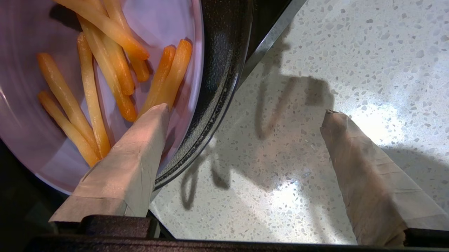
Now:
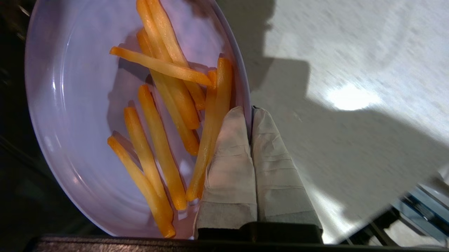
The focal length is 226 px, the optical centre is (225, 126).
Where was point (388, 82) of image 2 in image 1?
out of view
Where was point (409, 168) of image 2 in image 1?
out of view
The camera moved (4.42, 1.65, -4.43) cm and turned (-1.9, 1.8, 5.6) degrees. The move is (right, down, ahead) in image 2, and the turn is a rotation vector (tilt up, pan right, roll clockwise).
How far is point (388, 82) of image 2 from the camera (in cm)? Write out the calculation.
Match in image 1: out of view, so can't triangulate
Depth by eye ≈ 18.9 cm
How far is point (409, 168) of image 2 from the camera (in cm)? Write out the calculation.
Match in image 1: out of view, so can't triangulate
Depth by eye ≈ 20.3 cm
